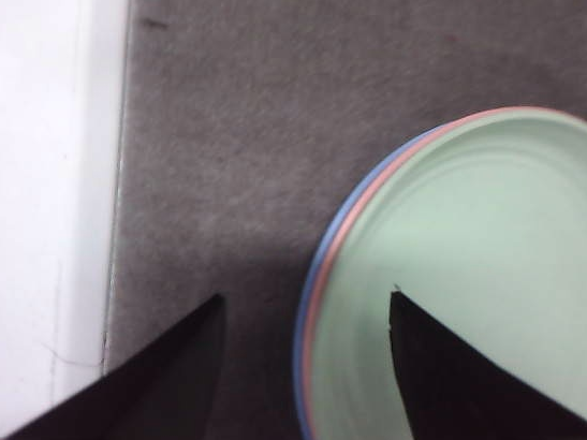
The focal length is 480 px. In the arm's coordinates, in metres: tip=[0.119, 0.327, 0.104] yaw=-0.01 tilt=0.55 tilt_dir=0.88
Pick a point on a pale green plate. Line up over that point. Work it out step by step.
Pale green plate: pixel (507, 228)
Going straight down, the gripper lands at: (229, 270)
Offset right in the image ≈ 0.132 m
Offset up in the image ≈ 0.020 m
Image right, in the arm's axes = (cos(yaw), sin(yaw)) = (cos(-0.01), sin(-0.01)) = (1.000, -0.010)
Image up, in the arm's axes = (-sin(yaw), cos(yaw)) = (0.010, 1.000)
Move = offset right × image right + offset up × image up = 0.132 × (1.000, -0.010) + 0.020 × (0.010, 1.000) = (0.132, 0.019) m
Target = tip + move = (0.119, 0.327) + (0.132, 0.019) = (0.251, 0.346) m
Length of the move = √(0.132² + 0.019²) = 0.133 m
Already lined up (within 0.02 m)? 0.133 ≥ 0.02, so no
